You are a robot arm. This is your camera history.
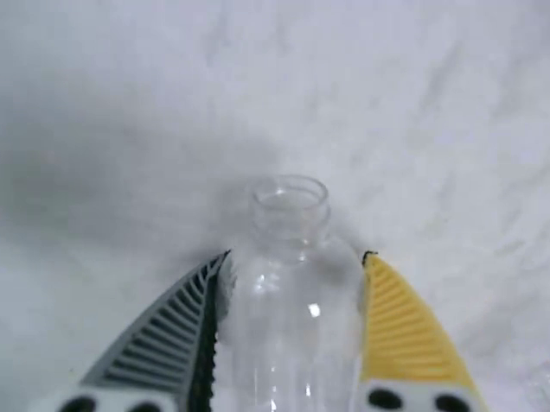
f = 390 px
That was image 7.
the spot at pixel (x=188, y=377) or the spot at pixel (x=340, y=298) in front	the spot at pixel (x=188, y=377)
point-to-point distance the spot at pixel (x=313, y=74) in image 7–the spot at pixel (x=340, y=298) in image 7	70 millimeters
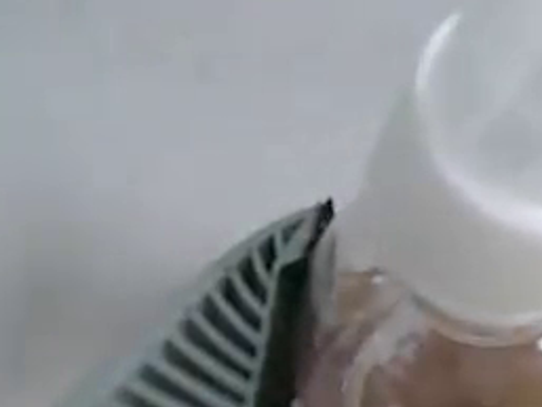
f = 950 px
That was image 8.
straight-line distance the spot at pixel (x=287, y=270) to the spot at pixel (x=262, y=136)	113 millimeters
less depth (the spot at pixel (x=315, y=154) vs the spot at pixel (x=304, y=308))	the spot at pixel (x=304, y=308)
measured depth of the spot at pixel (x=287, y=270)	117 millimeters
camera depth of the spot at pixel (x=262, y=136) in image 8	227 millimeters
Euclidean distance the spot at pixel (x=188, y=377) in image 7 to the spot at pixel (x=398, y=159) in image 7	78 millimeters
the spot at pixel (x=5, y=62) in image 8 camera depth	253 millimeters
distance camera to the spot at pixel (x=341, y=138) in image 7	103 millimeters
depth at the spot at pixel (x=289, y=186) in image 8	218 millimeters
